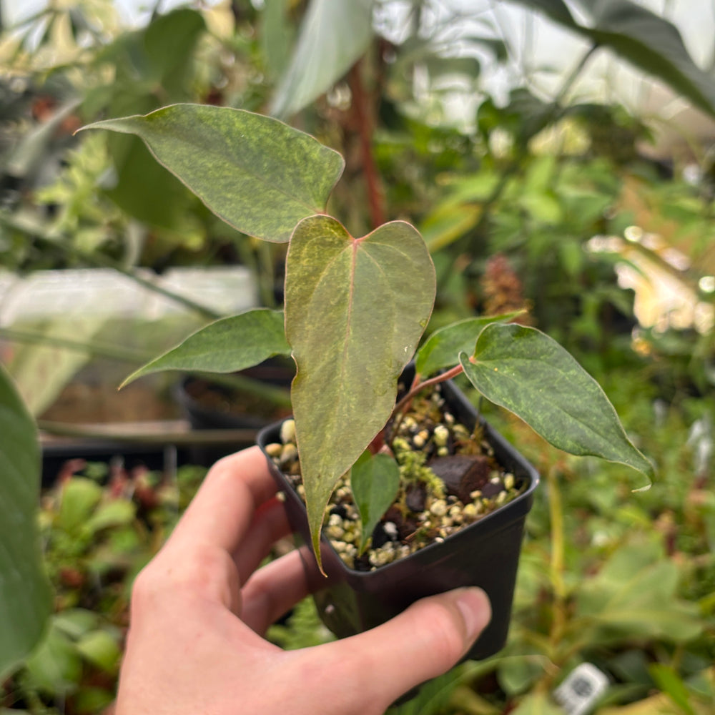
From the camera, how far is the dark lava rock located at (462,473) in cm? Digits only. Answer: 29.4
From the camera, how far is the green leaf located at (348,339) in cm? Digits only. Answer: 22.5
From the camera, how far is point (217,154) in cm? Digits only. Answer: 23.7
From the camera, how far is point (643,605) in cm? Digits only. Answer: 43.7
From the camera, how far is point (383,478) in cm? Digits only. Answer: 27.4
